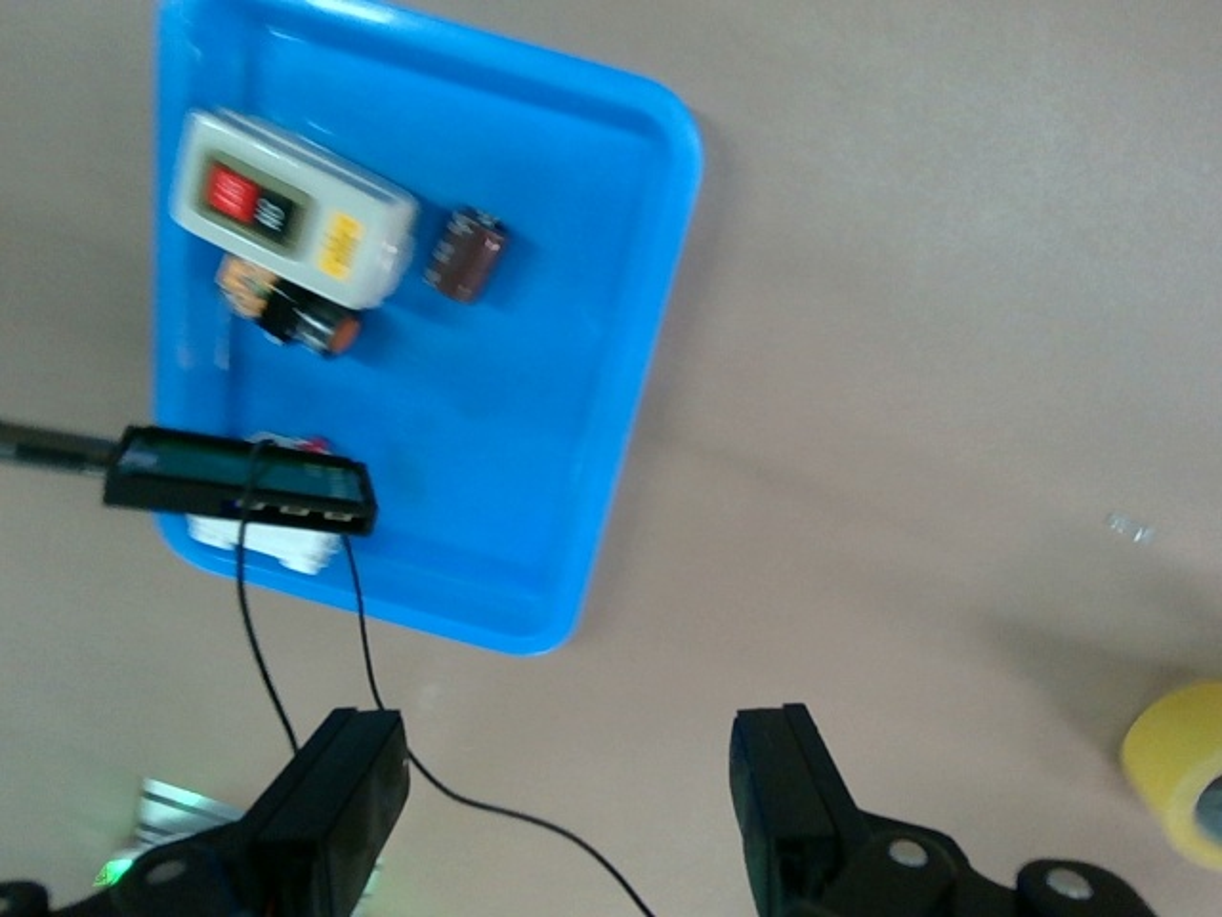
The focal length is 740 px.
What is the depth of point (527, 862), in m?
0.579
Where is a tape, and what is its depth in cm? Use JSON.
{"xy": [1184, 768], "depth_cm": 43.6}
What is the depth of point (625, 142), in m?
0.366
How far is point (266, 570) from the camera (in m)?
0.452
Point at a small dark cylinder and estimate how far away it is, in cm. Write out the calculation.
Position in the image: (464, 255)
Endpoints: (445, 295), (487, 216)
Span in pixels = √((487 - 445)² + (295 - 216)²) = 89 px
Physical span ≈ 4.5 cm
Depth = focal length × physical span / span in pixels = 740 × 4.5 / 89 = 37.4 cm
